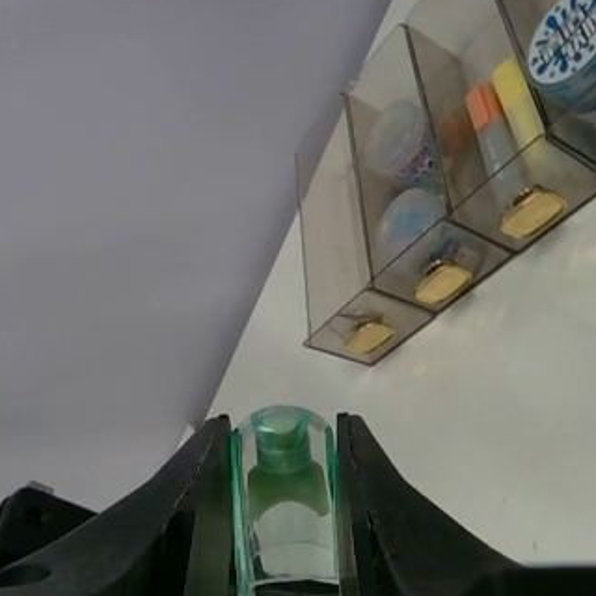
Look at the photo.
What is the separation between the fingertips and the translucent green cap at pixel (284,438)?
0.012 m.
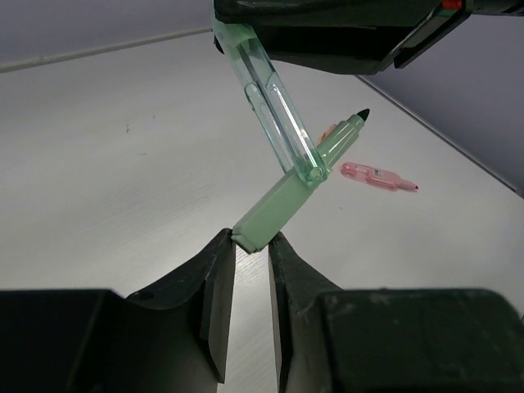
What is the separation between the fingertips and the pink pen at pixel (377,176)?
0.360 m.
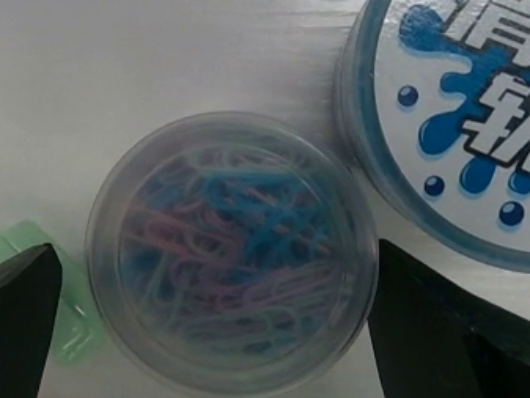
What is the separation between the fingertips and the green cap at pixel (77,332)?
0.052 m.
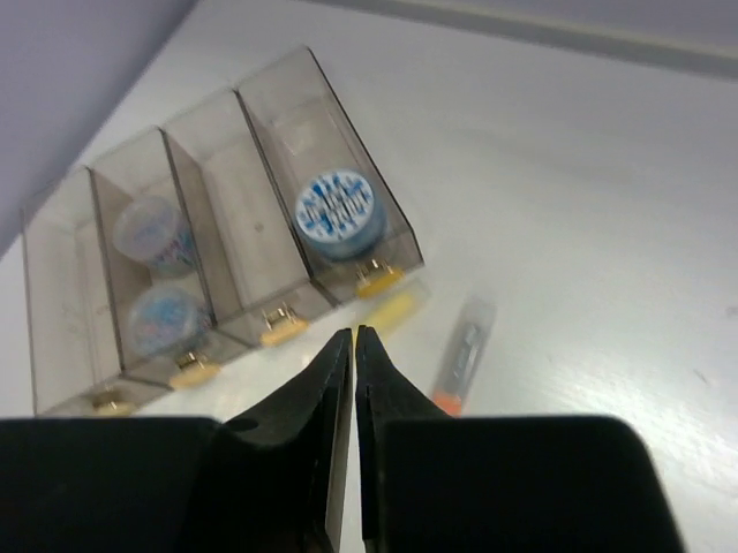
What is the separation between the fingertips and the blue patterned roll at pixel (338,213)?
0.187 m.
